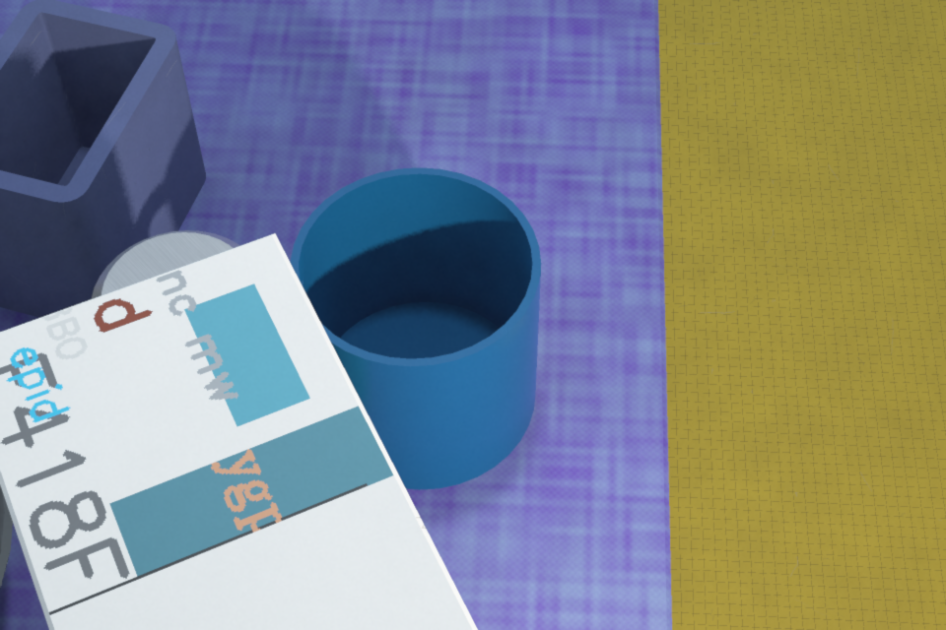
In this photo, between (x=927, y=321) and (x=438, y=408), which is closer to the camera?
(x=438, y=408)

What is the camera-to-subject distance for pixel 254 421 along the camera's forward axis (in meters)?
0.27

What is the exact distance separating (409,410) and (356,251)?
79 millimetres

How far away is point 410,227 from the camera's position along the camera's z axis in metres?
0.60

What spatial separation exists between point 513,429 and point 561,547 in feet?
0.15

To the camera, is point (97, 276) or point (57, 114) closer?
point (97, 276)

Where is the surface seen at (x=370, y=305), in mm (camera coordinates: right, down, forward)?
(-41, -4, 627)

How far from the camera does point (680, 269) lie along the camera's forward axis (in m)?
1.64

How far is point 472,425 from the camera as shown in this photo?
1.845 ft

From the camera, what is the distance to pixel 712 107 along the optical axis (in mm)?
1777

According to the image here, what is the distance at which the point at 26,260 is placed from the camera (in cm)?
60.6

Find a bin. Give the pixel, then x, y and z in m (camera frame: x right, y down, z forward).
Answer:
[57, 128], at (-0.173, -0.078, 0.663)

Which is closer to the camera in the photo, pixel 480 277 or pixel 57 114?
pixel 480 277

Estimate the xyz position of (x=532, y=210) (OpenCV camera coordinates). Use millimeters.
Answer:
(25, -44, 669)

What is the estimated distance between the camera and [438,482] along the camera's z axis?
1.925ft

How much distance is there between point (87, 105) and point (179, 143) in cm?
5.1

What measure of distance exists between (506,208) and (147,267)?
5.50 inches

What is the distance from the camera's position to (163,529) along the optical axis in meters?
0.26
